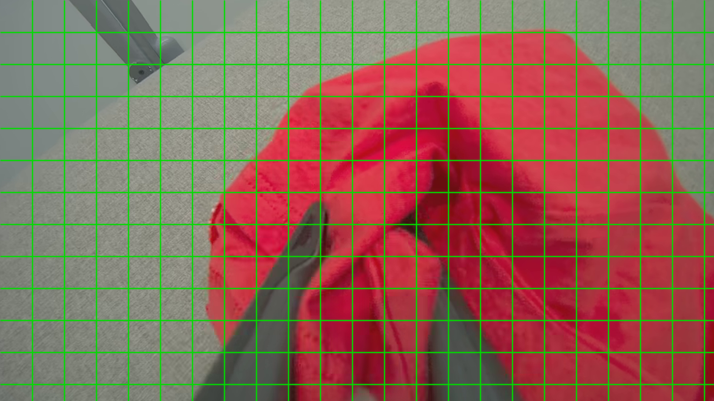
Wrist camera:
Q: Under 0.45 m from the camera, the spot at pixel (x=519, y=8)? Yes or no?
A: Yes
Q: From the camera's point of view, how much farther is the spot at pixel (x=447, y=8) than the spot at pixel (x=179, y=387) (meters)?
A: 0.11 m
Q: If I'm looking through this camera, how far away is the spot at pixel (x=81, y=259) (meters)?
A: 0.16 m
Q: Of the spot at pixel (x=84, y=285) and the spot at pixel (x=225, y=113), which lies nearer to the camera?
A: The spot at pixel (x=84, y=285)
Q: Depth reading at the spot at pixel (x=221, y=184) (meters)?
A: 0.17 m
